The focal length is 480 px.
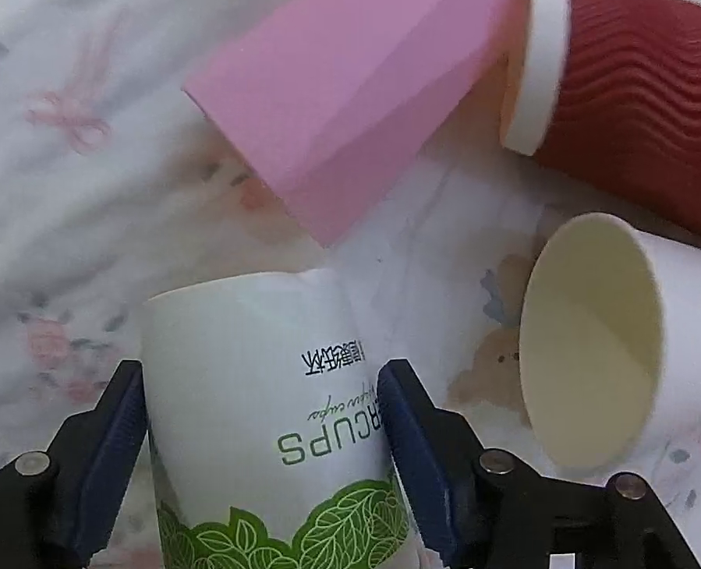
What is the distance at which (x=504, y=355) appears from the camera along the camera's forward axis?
162 mm

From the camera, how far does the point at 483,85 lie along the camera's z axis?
0.505 ft

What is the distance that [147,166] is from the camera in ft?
0.551

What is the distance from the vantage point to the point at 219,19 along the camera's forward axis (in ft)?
0.528

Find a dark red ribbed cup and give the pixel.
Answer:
[698,136]

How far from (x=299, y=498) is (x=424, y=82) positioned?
0.102m

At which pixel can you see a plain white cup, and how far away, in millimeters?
[635,346], 99 millimeters

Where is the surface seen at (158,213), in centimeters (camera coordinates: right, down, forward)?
(-7.2, -2.7, 16.9)

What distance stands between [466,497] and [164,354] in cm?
6.7

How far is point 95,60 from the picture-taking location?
16.3cm

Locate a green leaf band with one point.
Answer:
[293, 563]

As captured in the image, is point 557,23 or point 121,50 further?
point 121,50

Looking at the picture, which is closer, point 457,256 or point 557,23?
point 557,23

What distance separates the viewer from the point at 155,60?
0.535 feet

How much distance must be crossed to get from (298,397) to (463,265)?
0.089 meters

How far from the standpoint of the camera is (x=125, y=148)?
0.167 m

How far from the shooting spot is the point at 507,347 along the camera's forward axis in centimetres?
16.1

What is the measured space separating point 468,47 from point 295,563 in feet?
0.429

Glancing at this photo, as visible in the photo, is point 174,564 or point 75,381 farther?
point 75,381

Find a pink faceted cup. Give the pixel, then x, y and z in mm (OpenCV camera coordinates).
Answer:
(347, 81), at (0, -49, 109)

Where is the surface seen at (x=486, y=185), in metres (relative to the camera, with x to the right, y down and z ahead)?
(0.048, -0.033, 0.159)
